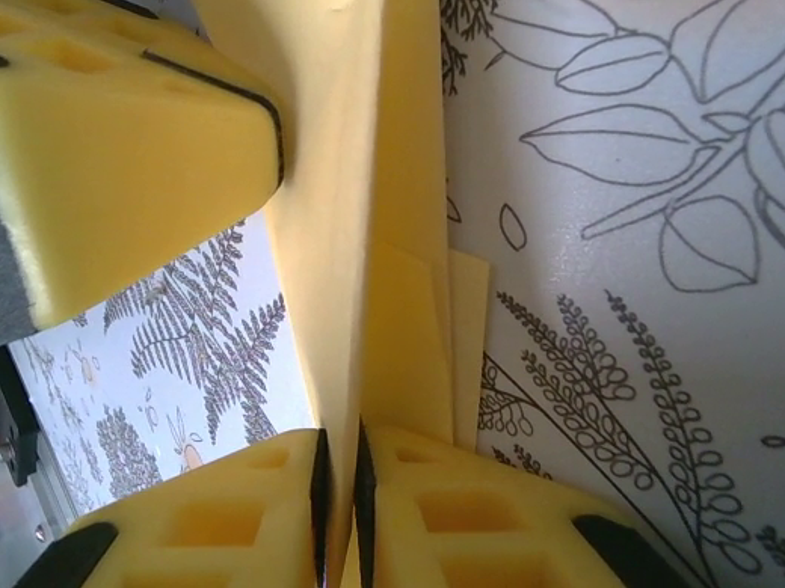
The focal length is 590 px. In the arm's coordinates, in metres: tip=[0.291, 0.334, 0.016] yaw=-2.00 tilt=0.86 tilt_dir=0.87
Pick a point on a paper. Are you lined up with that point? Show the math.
Paper: at (347, 245)
Spot straight below the gripper: (371, 437)
Gap right in the picture ≈ 0.004 m
Gap up in the picture ≈ 0.035 m
Picture right, in the arm's axes = (cos(yaw), sin(yaw)) = (cos(-2.00), sin(-2.00)) = (-0.416, -0.909)
Picture up, in the arm's axes = (-sin(yaw), cos(yaw)) = (0.909, -0.416)
Move = gap right × picture right + gap up × picture up = 0.004 × (-0.416, -0.909) + 0.035 × (0.909, -0.416) = (0.030, -0.018) m
New position = tip + move = (0.291, 0.334) + (0.030, -0.018) = (0.321, 0.316) m
Distance to move = √(0.030² + (-0.018)²) = 0.035 m
Lined up (within 0.02 m)? 0.035 ≥ 0.02, so no
